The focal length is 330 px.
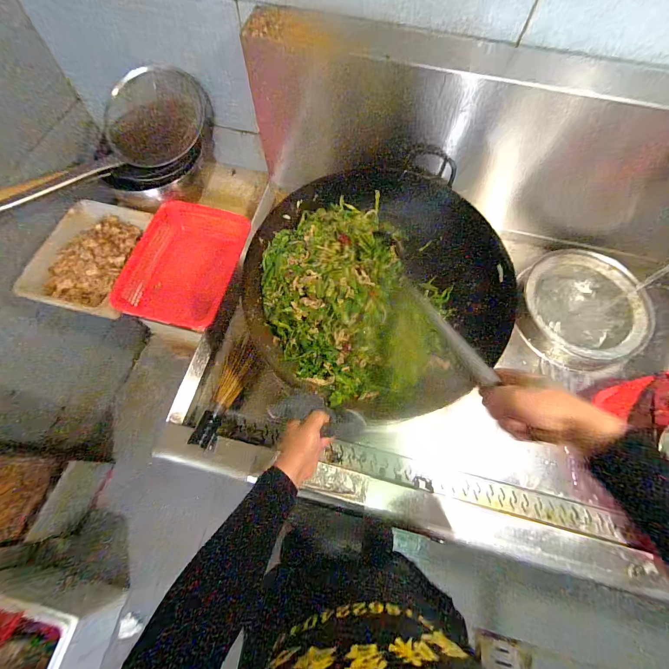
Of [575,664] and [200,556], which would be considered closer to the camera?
[200,556]

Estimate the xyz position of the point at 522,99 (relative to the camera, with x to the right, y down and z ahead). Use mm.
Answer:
(595, -744, 1039)

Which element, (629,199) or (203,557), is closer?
(203,557)

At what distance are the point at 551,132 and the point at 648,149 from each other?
286 mm

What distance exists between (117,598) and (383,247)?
1479 mm

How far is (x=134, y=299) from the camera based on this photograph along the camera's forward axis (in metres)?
0.901

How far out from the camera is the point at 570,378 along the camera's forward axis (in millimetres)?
823

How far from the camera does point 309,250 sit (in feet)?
2.248

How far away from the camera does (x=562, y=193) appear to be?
1.066m

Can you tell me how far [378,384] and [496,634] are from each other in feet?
1.643

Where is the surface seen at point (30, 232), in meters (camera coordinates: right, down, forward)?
(-0.734, -0.246, 0.792)

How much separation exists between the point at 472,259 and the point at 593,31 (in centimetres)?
47.7

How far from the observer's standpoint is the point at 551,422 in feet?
1.244

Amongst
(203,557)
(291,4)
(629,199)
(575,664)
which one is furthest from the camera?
(629,199)

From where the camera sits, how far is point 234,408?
74.5cm

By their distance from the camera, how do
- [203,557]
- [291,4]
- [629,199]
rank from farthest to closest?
[629,199], [291,4], [203,557]

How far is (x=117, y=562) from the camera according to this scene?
1193 millimetres

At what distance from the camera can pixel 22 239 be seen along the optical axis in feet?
2.556

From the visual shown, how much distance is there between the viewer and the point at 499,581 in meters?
0.633

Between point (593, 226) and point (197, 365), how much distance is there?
48.75 inches

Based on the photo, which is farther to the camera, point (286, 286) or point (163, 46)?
point (163, 46)

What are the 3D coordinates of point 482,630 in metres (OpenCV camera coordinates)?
(0.277, 0.554, 0.614)

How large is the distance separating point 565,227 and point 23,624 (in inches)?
83.36
